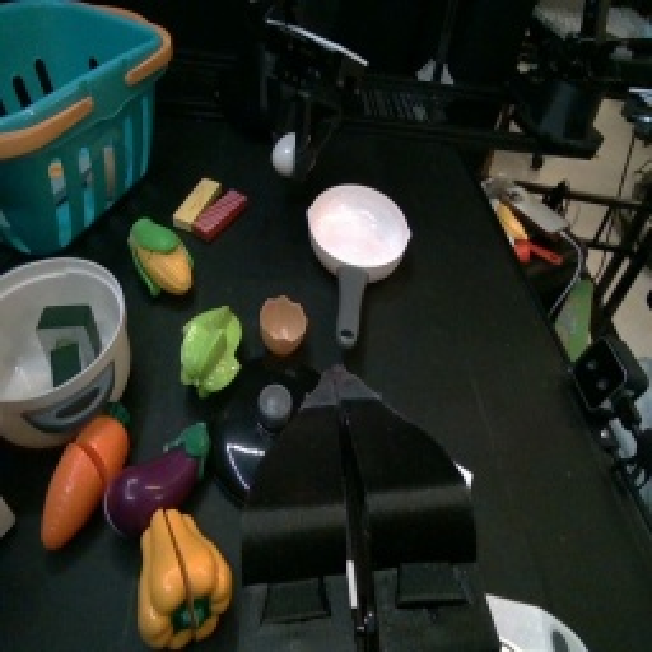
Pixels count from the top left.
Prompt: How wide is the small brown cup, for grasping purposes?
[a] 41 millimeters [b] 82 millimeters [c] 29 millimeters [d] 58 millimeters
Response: a

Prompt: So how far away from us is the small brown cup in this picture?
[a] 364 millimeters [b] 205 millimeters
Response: a

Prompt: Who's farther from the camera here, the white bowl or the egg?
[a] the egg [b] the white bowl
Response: a

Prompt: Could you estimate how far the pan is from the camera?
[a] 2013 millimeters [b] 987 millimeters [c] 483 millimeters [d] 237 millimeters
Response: c

